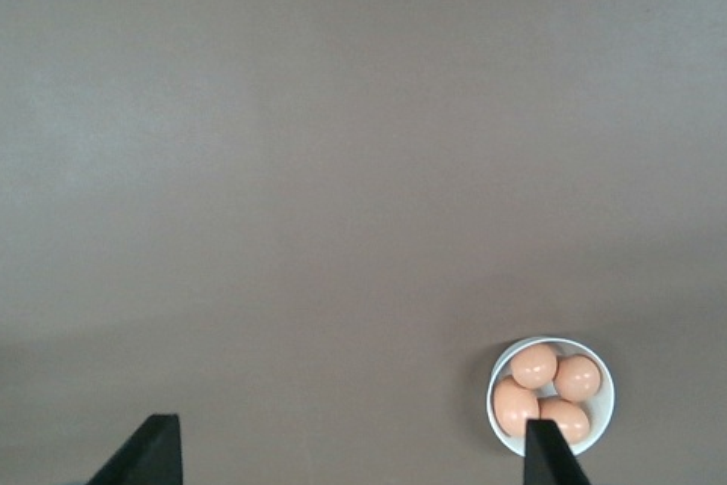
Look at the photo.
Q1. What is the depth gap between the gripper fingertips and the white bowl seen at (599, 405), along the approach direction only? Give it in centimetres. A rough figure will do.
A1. 36 centimetres

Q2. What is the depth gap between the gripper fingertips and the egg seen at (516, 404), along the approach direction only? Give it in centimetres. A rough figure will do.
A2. 35 centimetres

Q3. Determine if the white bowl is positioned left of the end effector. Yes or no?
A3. No

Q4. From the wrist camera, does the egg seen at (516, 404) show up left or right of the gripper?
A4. Right

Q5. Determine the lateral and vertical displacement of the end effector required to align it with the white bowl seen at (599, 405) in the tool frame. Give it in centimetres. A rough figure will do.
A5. Right by 20 centimetres and down by 16 centimetres

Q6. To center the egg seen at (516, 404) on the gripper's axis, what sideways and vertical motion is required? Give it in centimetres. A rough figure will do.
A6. Right by 12 centimetres and down by 15 centimetres

